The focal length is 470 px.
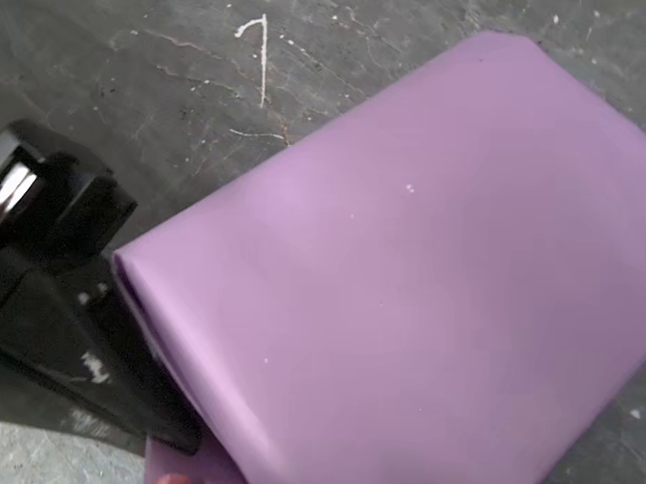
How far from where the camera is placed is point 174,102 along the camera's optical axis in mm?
284

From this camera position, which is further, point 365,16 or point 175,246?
point 365,16

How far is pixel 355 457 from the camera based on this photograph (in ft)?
0.43

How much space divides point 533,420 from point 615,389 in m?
0.03

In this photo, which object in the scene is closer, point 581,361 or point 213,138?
point 581,361

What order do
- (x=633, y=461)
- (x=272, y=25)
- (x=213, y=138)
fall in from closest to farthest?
(x=633, y=461) → (x=213, y=138) → (x=272, y=25)

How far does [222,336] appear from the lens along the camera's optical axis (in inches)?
5.42

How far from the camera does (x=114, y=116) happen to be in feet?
0.91

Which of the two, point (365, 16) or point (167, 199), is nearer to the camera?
point (167, 199)

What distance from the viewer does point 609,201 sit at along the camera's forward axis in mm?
186

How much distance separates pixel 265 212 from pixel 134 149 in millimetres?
148

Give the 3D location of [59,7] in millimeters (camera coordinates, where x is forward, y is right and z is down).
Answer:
(306, -179, -149)

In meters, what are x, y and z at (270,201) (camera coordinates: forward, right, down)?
(0.163, -0.020, -0.013)

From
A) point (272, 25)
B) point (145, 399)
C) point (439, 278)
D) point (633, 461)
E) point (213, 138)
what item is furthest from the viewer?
point (272, 25)

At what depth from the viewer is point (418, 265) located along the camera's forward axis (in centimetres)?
16.3

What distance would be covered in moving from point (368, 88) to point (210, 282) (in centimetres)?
19.5

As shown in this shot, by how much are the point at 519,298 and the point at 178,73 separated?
235 mm

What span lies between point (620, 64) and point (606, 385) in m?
0.23

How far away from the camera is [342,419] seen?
5.35 inches

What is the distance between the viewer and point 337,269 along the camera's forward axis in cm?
15.6

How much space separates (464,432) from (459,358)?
0.83 inches

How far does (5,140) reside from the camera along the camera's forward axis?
0.387ft

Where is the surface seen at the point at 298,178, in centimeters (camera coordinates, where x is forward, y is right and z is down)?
(17.0, -1.0, -2.1)
